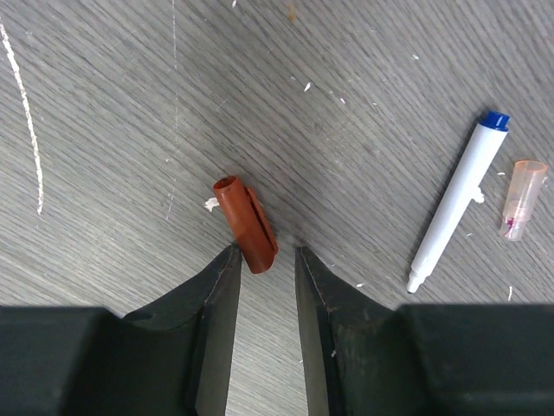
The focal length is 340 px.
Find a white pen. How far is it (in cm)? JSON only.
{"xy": [491, 130], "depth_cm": 11.7}
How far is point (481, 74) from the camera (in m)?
0.116
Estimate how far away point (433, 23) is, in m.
0.108
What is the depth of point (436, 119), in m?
0.123
